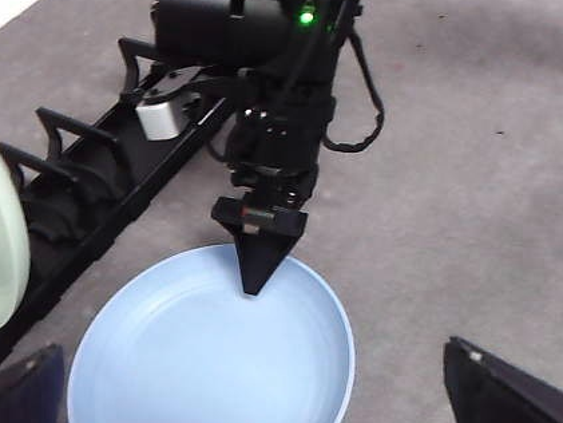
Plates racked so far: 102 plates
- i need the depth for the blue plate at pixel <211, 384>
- 0.419 m
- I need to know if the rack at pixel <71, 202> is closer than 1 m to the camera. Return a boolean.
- True
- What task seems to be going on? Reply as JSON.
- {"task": "handling plates, likely moving them to or from a rack"}
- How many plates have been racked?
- 102 plates
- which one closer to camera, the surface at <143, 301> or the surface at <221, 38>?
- The surface at <221, 38>
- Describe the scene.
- A black robot arm with a small green light reaches down to the rim of a light blue plate on a grey surface. A black rack with upright dividers stands at the left, next to the edge of a pale round object. Dark gripper parts show at the lower left and right edges.
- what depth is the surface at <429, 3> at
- 0.674 m
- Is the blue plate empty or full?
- Empty
